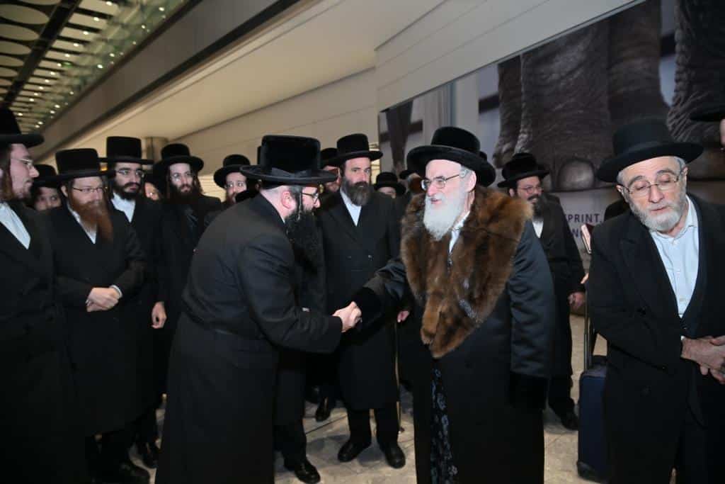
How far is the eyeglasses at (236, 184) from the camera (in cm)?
340.0
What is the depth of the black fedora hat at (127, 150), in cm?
293.0
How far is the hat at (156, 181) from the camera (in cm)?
340.0
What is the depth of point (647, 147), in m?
1.571
